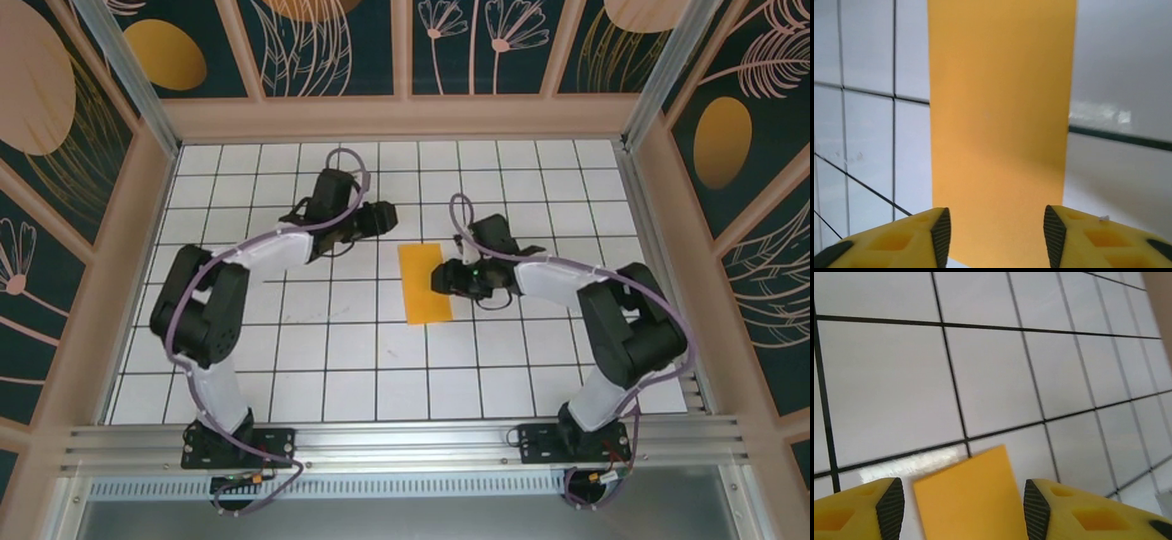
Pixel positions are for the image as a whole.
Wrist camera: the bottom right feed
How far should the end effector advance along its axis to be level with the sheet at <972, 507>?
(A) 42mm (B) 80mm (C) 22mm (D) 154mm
(B)
